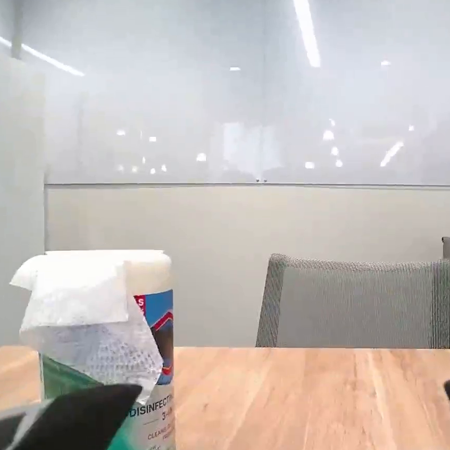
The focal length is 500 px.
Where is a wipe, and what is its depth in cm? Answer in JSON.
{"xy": [85, 321], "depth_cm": 33.8}
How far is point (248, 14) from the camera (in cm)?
274.2
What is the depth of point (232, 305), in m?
2.819
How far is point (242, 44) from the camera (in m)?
2.752
